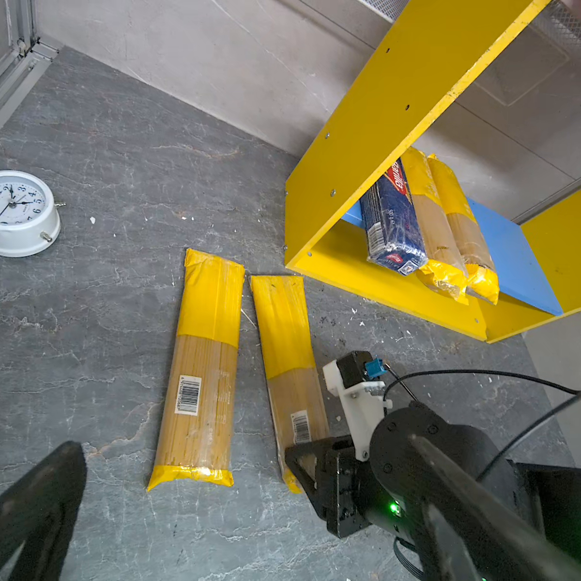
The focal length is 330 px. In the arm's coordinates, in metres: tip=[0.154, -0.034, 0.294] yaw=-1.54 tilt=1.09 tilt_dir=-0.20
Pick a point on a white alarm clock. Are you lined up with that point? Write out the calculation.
White alarm clock: pixel (11, 212)
Spot straight below the gripper: (121, 493)
Error right in the picture ≈ -0.168 m
Error up in the picture ≈ 0.245 m
Picture right, in the arm's axes = (cos(yaw), sin(yaw)) = (cos(-1.54), sin(-1.54)) = (0.031, -1.000)
Picture up, in the arm's axes = (-sin(yaw), cos(yaw)) = (1.000, 0.031)
Move = error right · picture right + error up · picture up = -0.168 · (0.031, -1.000) + 0.245 · (1.000, 0.031) = (0.240, 0.176) m
Goal = tip + move = (0.154, -0.034) + (0.240, 0.176) = (0.394, 0.142) m
Distance to move = √(0.240² + 0.176²) = 0.298 m
Lined up (within 0.02 m)? 0.298 ≥ 0.02, so no
